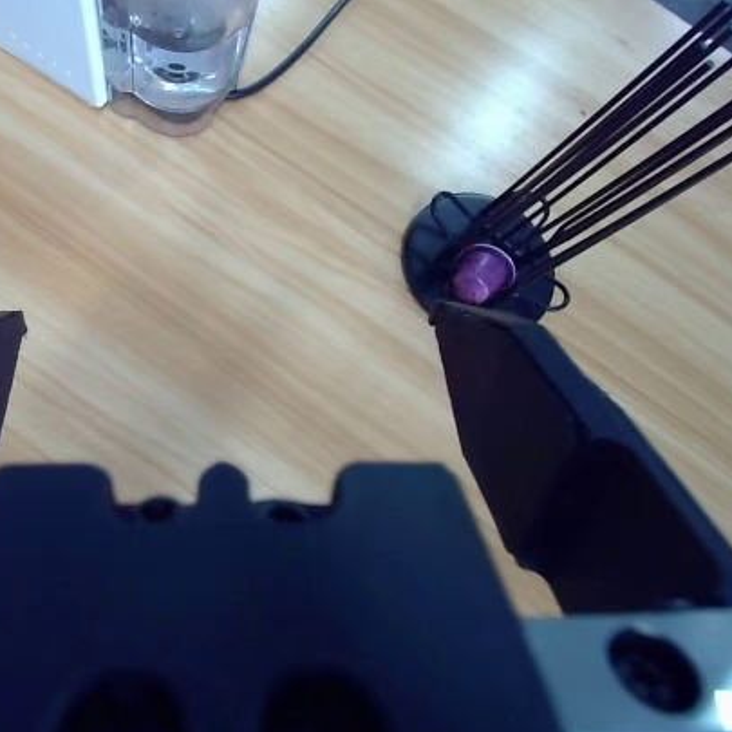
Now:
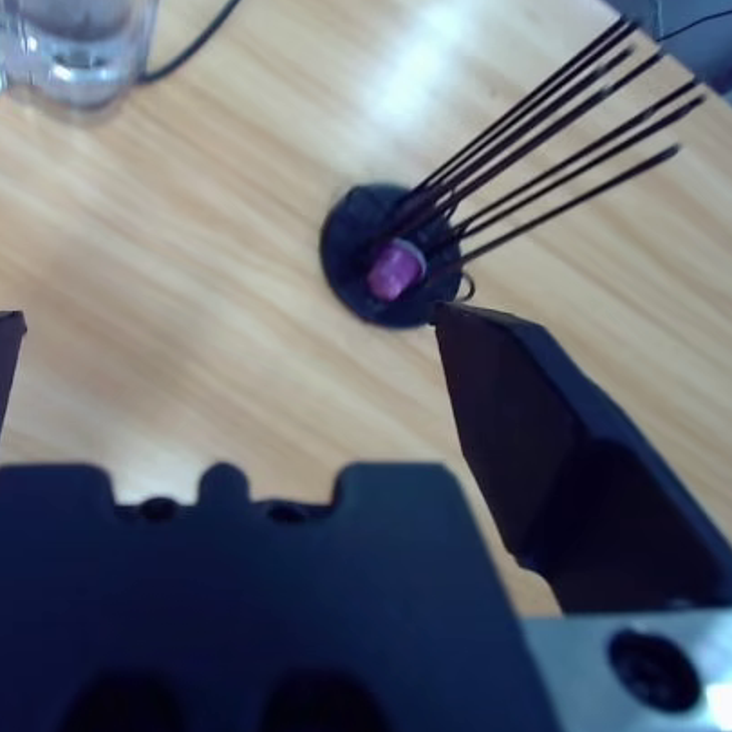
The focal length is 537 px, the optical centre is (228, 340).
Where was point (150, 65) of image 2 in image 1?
[241, 83]
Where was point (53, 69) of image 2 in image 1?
[153, 82]
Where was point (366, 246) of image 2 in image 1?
[451, 251]
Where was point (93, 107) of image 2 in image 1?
[187, 118]
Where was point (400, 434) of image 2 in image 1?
hidden
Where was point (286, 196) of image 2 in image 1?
[368, 205]
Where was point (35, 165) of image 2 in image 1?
[131, 171]
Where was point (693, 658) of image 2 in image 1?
on the gripper
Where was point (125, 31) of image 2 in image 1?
[221, 47]
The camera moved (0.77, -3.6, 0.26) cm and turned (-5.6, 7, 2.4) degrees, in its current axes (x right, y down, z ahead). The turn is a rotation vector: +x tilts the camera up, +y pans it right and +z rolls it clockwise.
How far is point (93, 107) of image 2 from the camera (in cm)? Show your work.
Same point in image 1: (187, 118)
Lens distortion: small
Without the rotation = (187, 118) rotated by (5.6, -7, -2.4) degrees = (105, 52)
Parallax in y = 52 - 107 = -55 px
Pixels from centre = 52 - 340 = -288 px
Depth = (focal length * move down - pixels from centre * move ahead) / parallax = (537 * (-3.6) - (-288) * 0.26) / (-55) = (-1933.2 - (-74.88)) / (-55) = -1858.32 / (-55) = 33.8 cm
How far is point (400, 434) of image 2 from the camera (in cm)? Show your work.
Same point in image 1: hidden, so can't triangulate
Estimated depth ≈ 37.2 cm
